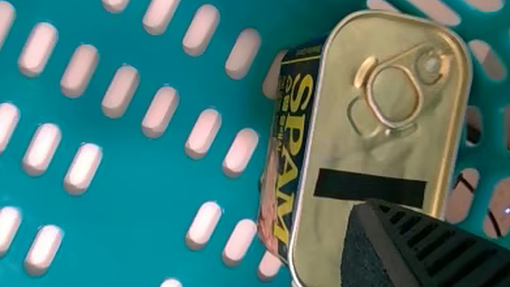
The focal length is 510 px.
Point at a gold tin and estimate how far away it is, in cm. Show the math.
Position in the image: (384, 132)
Edge pixels: (272, 140), (452, 176)
Size in the image = √((452 − 272)² + (176 − 140)²) = 184 px
Real size ≈ 6.6 cm
Distance from the camera = focal length × real size / size in the image = 510 × 6.6 / 184 = 18.3 cm
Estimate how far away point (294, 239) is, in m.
0.176
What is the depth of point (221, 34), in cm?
21.0
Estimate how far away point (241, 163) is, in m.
0.218
